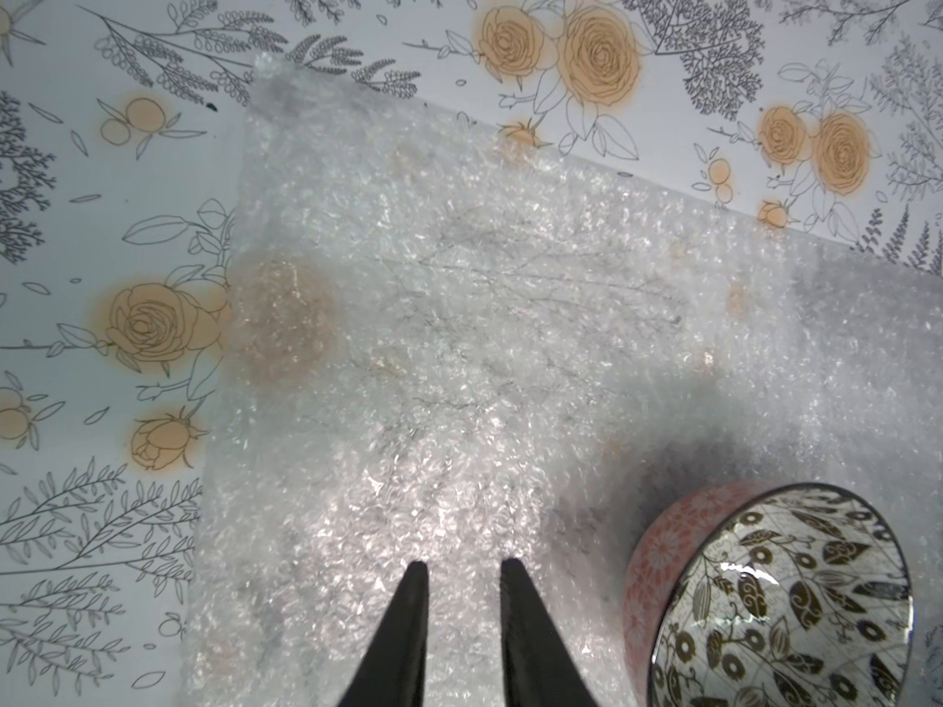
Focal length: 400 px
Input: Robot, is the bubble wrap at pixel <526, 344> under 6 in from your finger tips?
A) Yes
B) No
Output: A
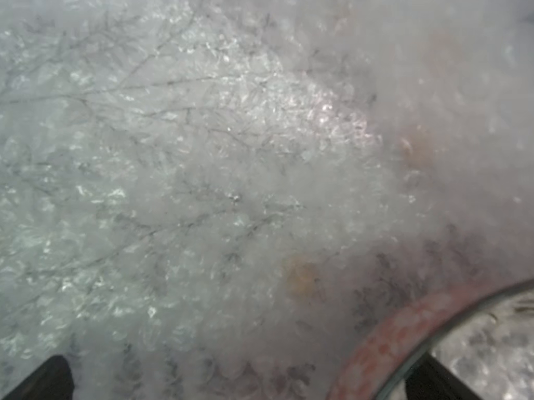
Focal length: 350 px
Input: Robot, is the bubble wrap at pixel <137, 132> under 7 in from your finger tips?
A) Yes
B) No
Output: A
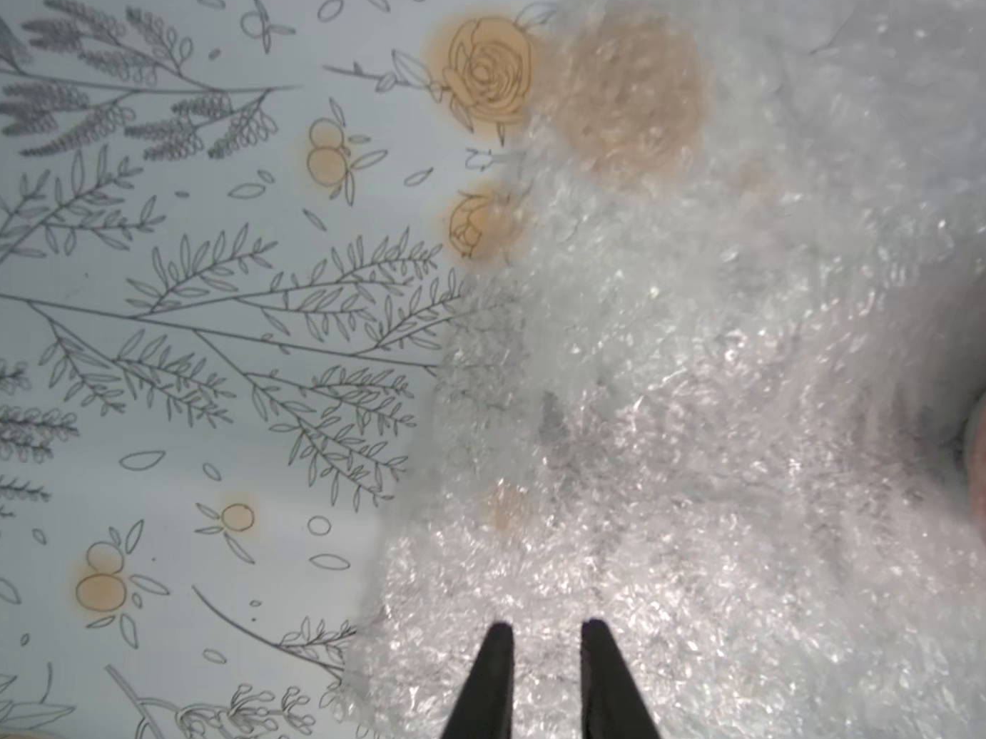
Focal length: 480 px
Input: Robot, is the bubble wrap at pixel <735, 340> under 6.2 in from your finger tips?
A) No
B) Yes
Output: B
